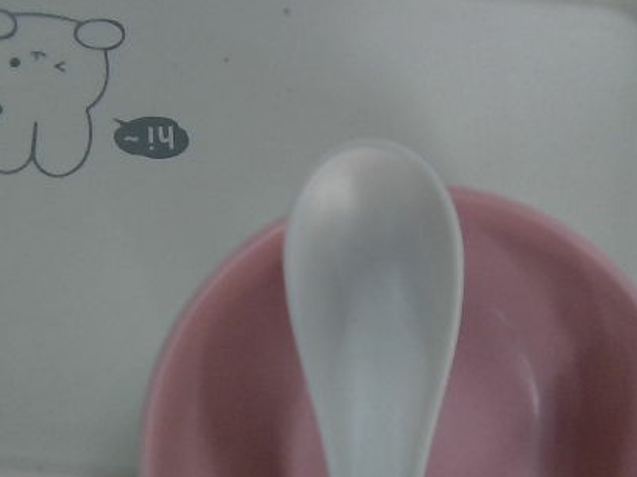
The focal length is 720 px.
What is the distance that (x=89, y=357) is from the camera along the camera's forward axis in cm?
27.3

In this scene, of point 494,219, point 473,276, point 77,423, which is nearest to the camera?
point 494,219

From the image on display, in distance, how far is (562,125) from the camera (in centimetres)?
28.1

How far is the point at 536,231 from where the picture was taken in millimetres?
199

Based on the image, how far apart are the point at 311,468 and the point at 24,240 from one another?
138 millimetres

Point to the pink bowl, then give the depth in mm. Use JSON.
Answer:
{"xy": [558, 424], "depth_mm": 238}

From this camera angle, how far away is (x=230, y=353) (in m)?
0.21

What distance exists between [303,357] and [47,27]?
0.19 m

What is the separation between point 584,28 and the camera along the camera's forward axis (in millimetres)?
282

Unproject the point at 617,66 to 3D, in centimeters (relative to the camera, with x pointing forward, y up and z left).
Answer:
(28.2, 6.7, -11.6)

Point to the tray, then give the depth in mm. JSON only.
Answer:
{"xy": [277, 31], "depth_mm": 279}

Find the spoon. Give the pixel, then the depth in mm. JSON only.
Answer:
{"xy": [373, 300], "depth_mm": 170}

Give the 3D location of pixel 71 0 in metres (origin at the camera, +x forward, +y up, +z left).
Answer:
(0.278, 0.092, 0.095)

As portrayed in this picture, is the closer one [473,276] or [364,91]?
[473,276]

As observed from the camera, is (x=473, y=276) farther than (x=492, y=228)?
Yes

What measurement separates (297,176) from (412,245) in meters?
0.11

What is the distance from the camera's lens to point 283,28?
28.0 cm

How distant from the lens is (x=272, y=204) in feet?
0.91

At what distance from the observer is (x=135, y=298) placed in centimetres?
27.4

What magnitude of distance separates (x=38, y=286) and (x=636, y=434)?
0.697 ft
